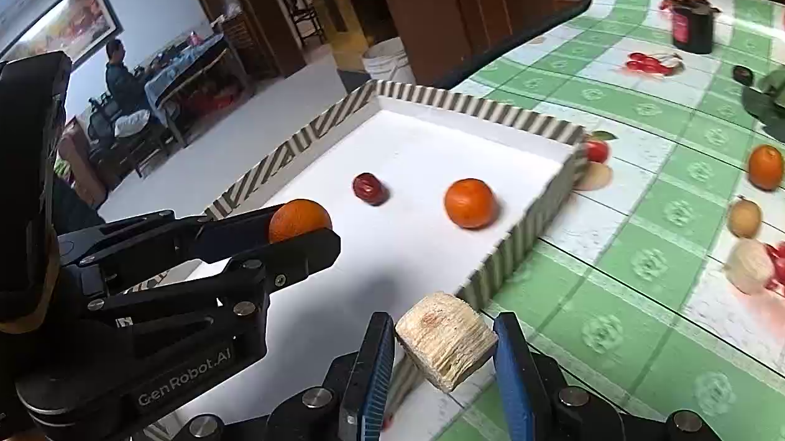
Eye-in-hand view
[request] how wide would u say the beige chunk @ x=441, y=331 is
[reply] About 2.4 cm
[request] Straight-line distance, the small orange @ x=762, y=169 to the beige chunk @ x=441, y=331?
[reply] About 24.6 cm
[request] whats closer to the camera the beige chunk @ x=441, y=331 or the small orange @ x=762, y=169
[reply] The beige chunk
